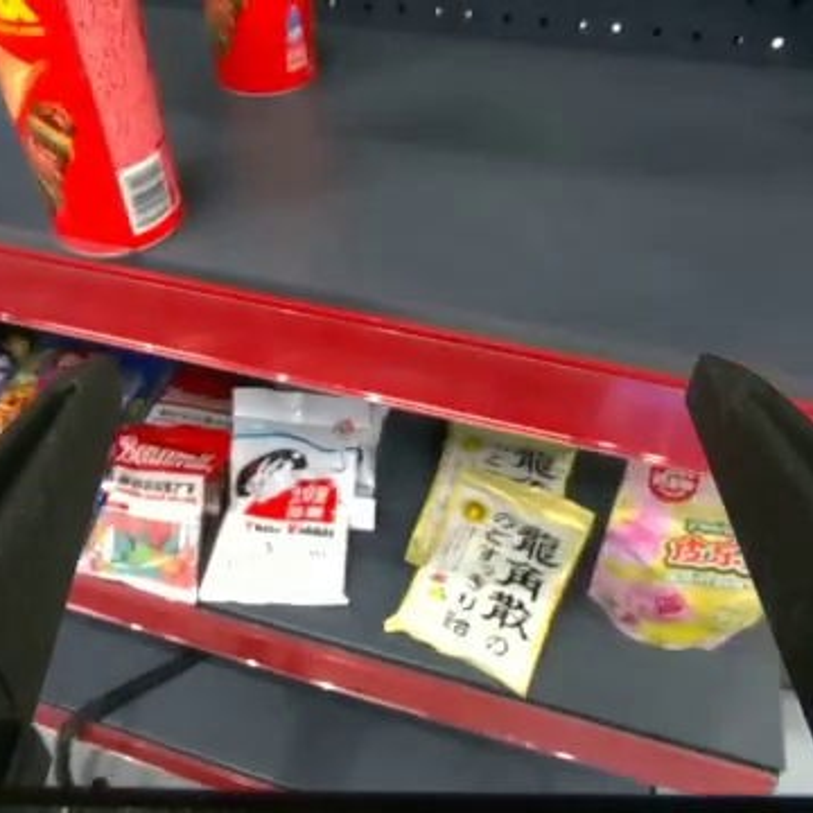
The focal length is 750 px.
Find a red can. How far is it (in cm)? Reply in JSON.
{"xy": [66, 53], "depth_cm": 28.7}
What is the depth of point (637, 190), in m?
0.392
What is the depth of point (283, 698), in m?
1.056
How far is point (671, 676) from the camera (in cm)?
66.6
